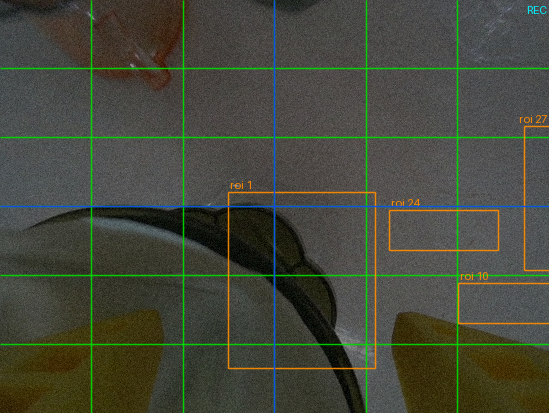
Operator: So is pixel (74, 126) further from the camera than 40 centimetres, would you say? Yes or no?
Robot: no
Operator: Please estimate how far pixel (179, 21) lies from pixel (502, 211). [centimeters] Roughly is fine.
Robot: About 27 centimetres apart.
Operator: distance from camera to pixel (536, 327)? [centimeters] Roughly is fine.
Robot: 24 centimetres from the camera.
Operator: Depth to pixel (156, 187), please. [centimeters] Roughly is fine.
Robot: 27 centimetres, roughly.
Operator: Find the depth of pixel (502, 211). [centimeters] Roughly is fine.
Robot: I'd say 24 centimetres.
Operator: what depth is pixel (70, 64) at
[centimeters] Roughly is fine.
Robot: 27 centimetres.
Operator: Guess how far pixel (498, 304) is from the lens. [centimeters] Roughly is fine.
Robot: Estimated at 24 centimetres.
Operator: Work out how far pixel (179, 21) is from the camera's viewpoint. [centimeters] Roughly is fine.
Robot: The depth is 24 centimetres.
